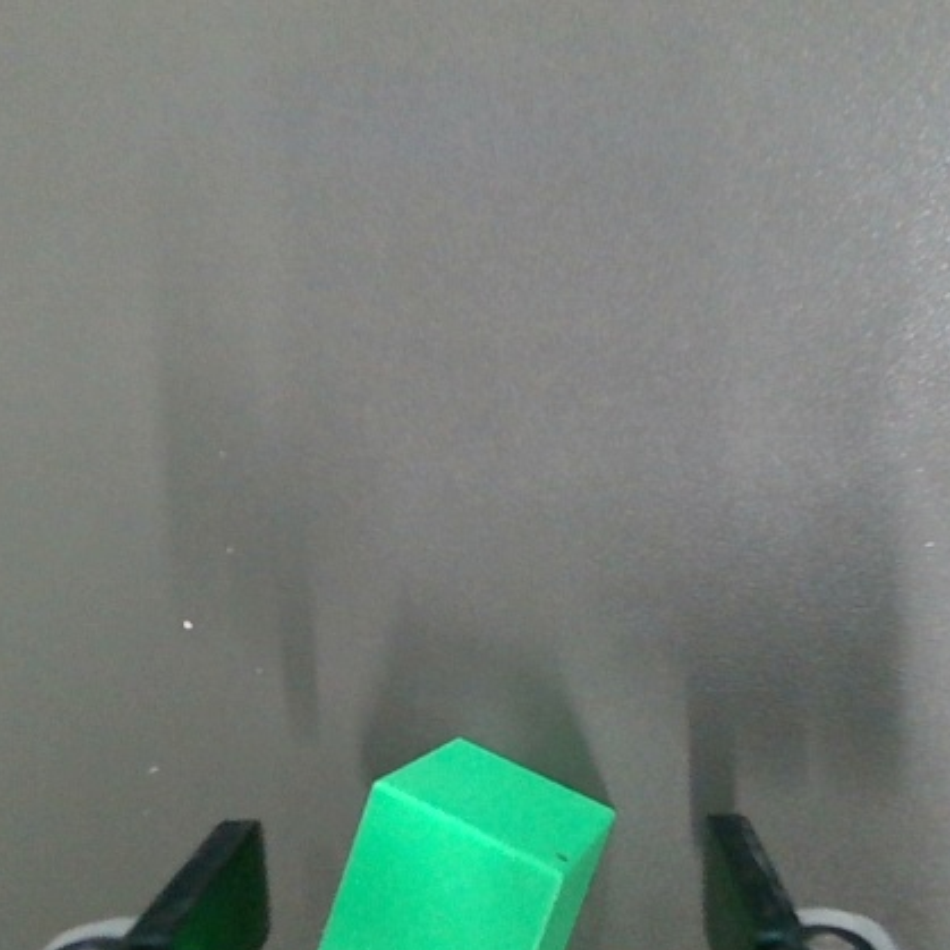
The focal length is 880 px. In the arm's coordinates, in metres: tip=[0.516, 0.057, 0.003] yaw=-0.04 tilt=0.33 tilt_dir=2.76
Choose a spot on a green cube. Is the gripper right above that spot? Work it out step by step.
Green cube: pixel (463, 926)
Where the gripper would land: (487, 886)
Error right in the image ≈ 0.007 m (measured in the arm's xy plane; from this camera angle, the point appears left of the landing spot)
Error up in the image ≈ 0.003 m
Image right, in the arm's axes = (cos(yaw), sin(yaw)) = (cos(-0.04), sin(-0.04)) = (0.999, -0.040)
Image up, in the arm's axes = (-sin(yaw), cos(yaw)) = (0.040, 0.999)
Move = error right · image right + error up · image up = 0.007 · (0.999, -0.040) + 0.003 · (0.040, 0.999) = (0.007, 0.003) m
Target = tip + move = (0.516, 0.057) + (0.007, 0.003) = (0.523, 0.060) m
Length of the move = √(0.007² + 0.003²) = 0.008 m
Lined up (within 0.02 m)? 0.008 < 0.02, so yes
